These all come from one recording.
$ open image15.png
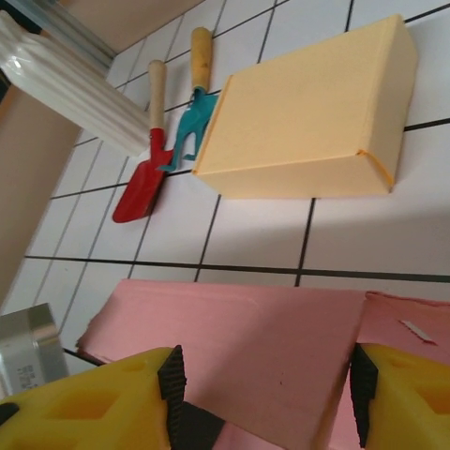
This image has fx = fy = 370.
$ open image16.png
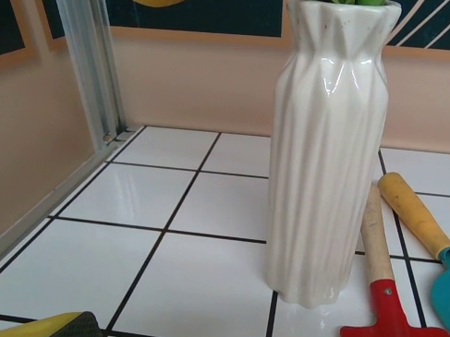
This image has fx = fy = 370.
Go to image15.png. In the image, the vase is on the left.
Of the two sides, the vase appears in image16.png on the right.
